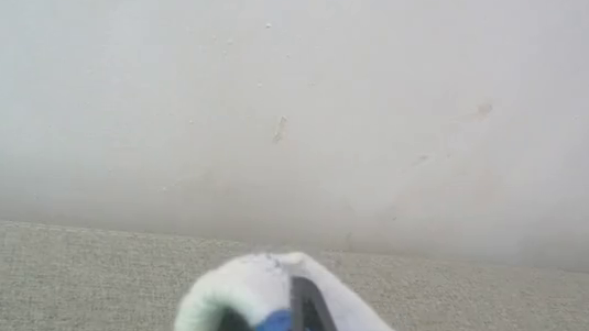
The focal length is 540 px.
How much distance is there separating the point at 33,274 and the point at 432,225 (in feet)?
0.958

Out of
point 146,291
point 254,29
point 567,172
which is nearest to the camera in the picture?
point 146,291

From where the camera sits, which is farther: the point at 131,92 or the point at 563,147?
the point at 563,147

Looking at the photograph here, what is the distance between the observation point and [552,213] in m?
0.425

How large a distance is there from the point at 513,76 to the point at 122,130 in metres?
0.229

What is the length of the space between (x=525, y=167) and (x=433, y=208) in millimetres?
69

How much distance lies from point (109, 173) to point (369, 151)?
165 mm

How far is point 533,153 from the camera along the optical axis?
0.373 m

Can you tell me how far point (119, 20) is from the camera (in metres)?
0.274

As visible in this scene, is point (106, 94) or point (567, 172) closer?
point (106, 94)

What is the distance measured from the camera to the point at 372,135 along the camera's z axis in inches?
13.59

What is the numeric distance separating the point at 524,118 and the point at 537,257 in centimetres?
17.6

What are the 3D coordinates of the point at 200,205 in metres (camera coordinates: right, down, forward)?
(-0.065, 0.028, 0.372)

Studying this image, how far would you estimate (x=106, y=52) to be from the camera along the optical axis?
28.5cm

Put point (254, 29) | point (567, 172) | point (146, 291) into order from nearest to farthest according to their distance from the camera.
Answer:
point (146, 291) < point (254, 29) < point (567, 172)

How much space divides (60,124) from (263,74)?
0.393 feet

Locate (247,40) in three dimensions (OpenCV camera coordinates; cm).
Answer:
(-2.5, -6.4, 28.9)

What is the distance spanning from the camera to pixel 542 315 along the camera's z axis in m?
0.308

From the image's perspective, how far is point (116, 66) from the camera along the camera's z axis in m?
0.292

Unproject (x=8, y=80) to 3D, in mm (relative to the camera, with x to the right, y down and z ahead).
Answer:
(-151, -44, 291)

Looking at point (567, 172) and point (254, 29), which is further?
point (567, 172)

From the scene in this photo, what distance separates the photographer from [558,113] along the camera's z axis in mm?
348

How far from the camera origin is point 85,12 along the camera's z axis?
0.884 feet
